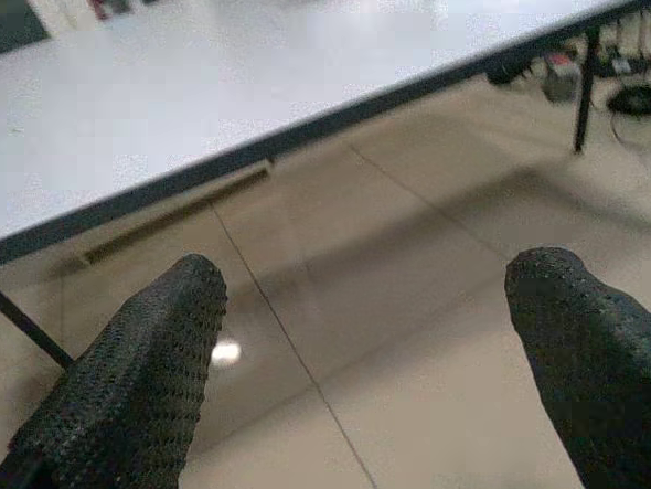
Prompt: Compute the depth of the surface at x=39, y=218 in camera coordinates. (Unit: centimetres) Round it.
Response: In camera coordinates, the surface at x=39, y=218 has a depth of 27 cm.

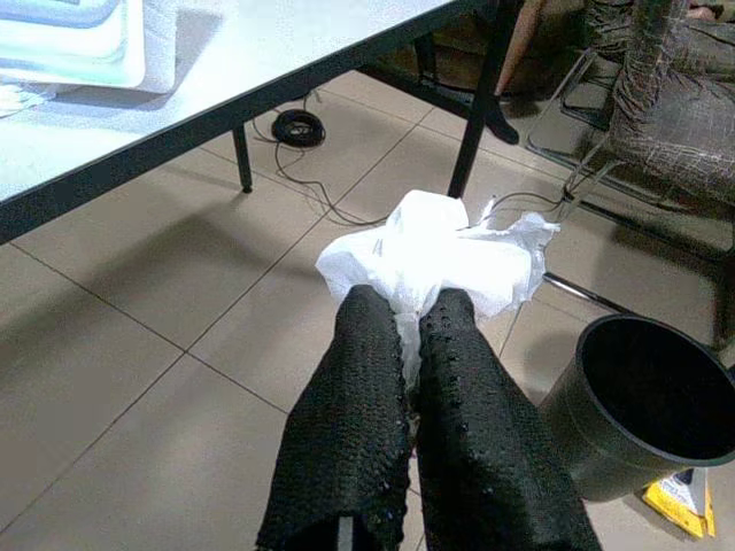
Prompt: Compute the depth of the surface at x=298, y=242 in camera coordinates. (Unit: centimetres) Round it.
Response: In camera coordinates, the surface at x=298, y=242 has a depth of 111 cm.

